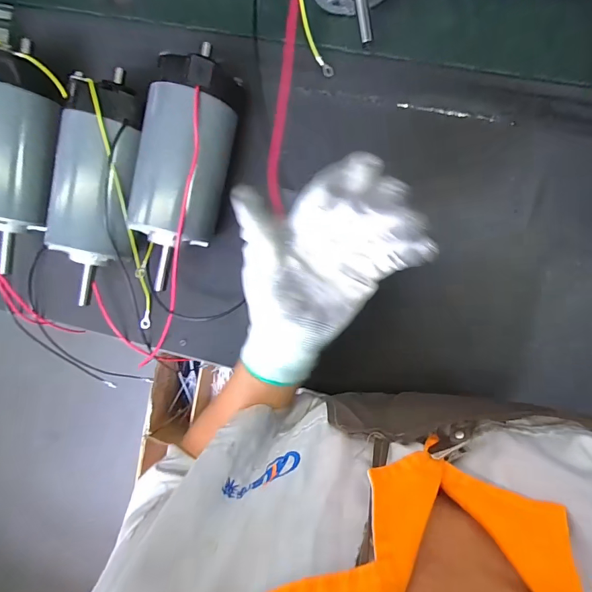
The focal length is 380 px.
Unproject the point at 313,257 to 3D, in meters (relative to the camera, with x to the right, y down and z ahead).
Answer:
(0.013, -0.028, 0.280)

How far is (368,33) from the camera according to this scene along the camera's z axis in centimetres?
33.8

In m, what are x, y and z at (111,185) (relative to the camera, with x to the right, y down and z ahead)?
(-0.173, -0.104, 0.370)

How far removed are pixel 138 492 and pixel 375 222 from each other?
1.005 ft

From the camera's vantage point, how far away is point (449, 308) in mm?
380

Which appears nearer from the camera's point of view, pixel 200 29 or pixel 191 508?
pixel 191 508

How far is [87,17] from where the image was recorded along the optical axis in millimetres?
438

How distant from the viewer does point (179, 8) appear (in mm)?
409

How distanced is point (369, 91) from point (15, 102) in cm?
34.3

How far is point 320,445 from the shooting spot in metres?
0.244

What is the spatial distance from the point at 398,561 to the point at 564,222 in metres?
0.329

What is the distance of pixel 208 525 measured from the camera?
21.9cm

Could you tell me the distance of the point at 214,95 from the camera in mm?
344

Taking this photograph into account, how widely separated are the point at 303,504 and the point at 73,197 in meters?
0.349

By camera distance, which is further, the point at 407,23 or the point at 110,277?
the point at 110,277

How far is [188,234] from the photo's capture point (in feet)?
1.249

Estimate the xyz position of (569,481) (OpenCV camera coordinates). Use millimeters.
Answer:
(136, 92, 180)

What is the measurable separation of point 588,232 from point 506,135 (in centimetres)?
11.7

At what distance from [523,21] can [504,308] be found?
264 millimetres

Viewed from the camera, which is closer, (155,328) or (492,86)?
(492,86)

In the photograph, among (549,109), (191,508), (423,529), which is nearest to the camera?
(423,529)

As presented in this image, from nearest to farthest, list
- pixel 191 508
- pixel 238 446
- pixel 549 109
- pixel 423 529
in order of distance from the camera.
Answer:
1. pixel 423 529
2. pixel 191 508
3. pixel 238 446
4. pixel 549 109

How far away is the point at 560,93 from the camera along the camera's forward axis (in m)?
0.340
